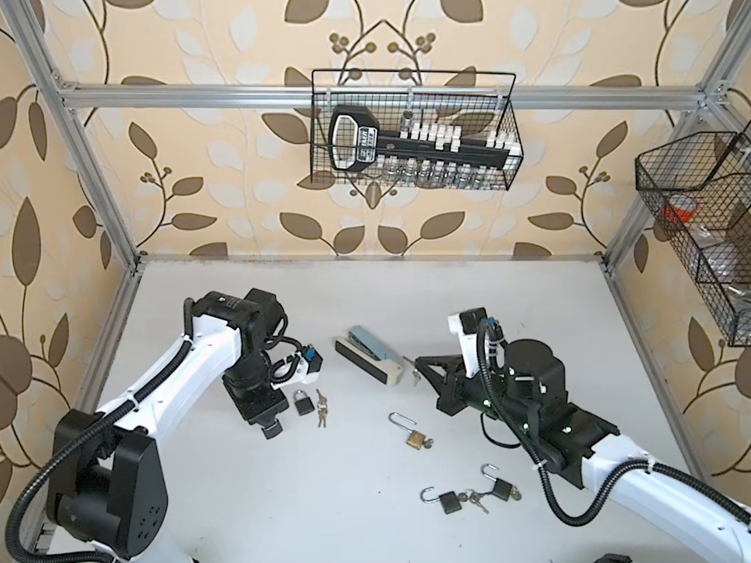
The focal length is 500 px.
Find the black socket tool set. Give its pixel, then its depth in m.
(404, 150), 0.840 m
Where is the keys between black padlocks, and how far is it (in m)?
(473, 496), 0.866 m
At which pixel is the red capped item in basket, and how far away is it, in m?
(681, 208), 0.891 m
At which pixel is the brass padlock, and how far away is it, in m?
(415, 440), 0.928 m
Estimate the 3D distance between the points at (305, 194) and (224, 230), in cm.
22.5
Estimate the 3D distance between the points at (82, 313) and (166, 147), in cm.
37.6
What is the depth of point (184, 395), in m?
0.52
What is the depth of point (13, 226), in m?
0.85
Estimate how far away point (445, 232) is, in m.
1.21
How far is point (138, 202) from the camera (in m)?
1.15
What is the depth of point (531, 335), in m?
1.09
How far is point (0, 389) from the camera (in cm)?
82.1
